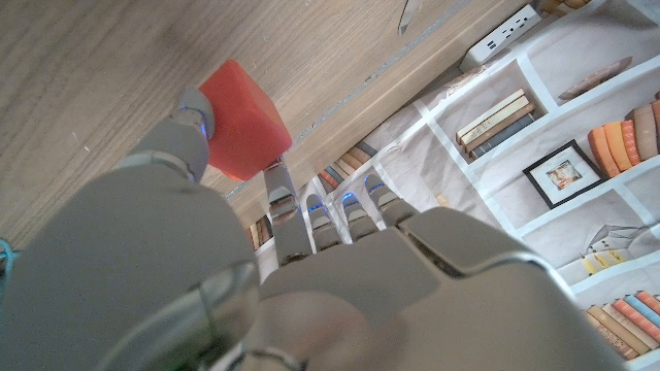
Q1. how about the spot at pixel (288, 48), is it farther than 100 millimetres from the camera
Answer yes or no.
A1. yes

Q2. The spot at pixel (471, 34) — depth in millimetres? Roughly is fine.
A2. It's about 448 millimetres away.

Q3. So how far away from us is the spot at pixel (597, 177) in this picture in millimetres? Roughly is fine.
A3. I'd estimate 459 millimetres.

